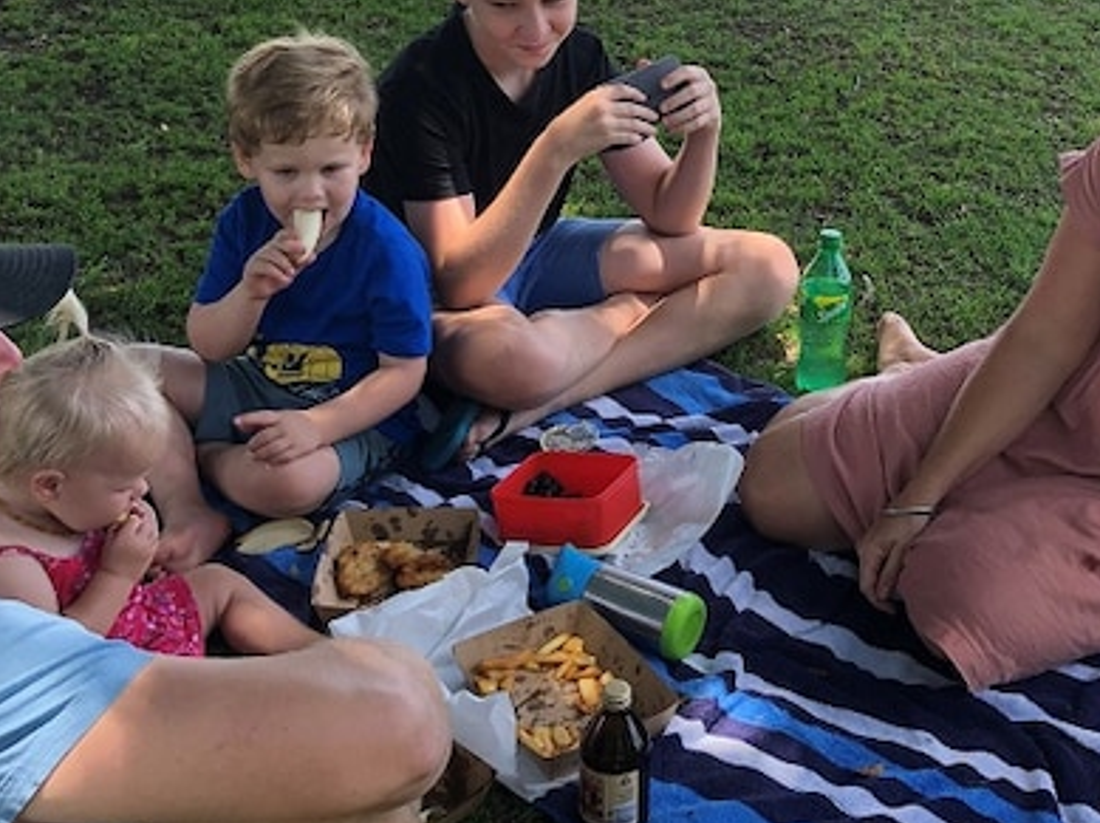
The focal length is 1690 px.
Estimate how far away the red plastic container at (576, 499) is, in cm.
379.7
